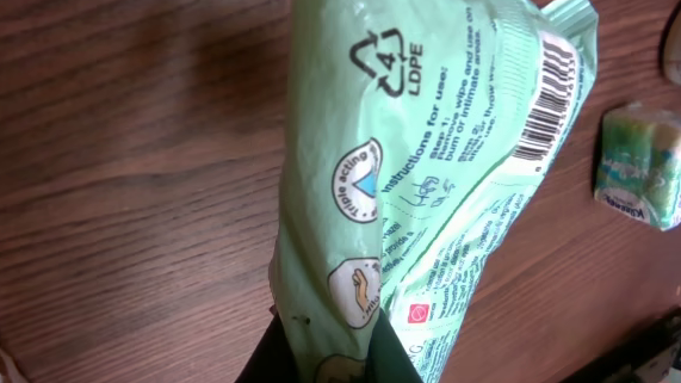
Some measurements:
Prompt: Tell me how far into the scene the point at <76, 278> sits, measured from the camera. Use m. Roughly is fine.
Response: ~0.16 metres.

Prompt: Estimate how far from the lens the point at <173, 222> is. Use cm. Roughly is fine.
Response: ~17 centimetres.

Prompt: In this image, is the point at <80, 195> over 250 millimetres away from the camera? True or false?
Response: False.

